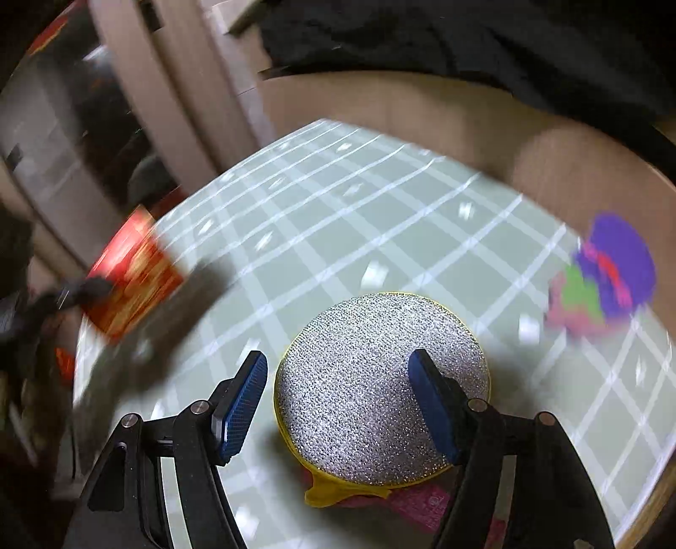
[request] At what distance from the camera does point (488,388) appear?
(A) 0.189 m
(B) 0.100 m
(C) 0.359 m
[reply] B
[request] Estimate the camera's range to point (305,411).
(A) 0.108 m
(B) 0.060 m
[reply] A
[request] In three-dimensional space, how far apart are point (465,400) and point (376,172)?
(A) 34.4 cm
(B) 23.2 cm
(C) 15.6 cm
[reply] B
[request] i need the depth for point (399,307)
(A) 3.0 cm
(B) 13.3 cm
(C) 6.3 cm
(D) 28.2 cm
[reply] B
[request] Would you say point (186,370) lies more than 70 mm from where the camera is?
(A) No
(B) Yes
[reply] B
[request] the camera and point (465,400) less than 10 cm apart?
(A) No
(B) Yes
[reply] B
